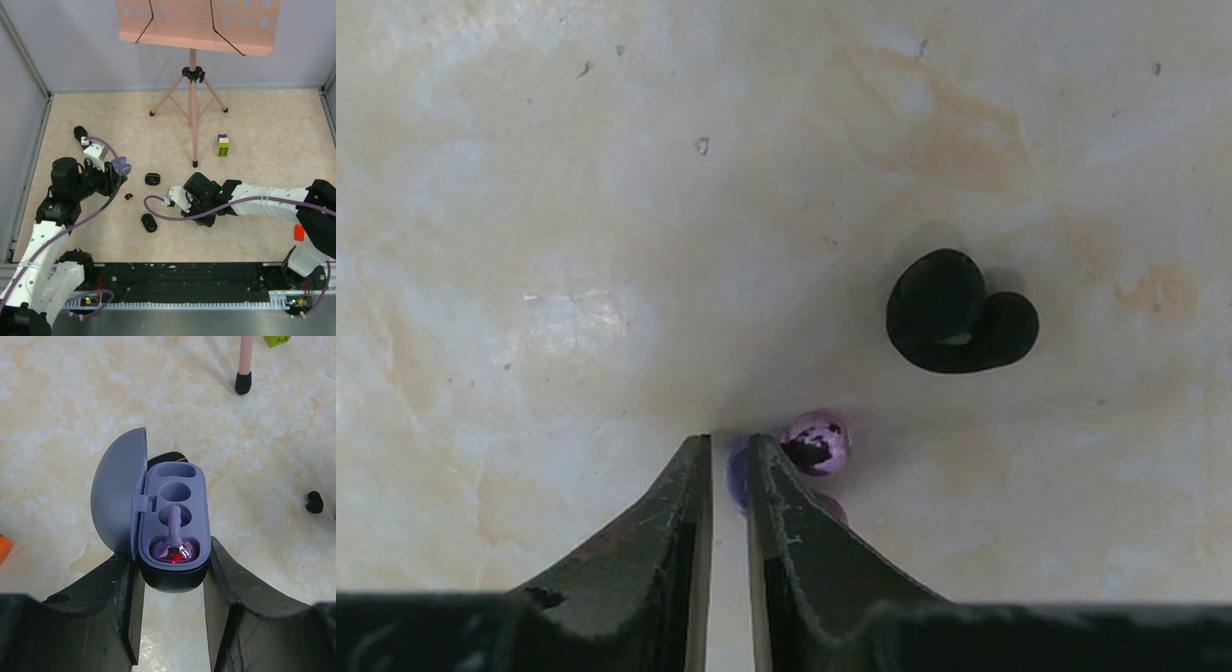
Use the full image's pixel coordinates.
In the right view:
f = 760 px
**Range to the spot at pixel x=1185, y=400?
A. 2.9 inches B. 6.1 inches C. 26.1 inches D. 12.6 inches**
B

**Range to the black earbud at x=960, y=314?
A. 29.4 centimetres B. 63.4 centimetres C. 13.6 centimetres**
C

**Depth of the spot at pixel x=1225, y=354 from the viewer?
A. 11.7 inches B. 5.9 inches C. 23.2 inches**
B

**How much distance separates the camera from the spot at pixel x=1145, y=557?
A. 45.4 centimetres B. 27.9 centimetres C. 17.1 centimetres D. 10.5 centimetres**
C

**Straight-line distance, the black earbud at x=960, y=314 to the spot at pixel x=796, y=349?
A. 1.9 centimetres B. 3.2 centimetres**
B

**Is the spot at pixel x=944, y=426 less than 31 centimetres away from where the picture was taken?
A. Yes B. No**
A

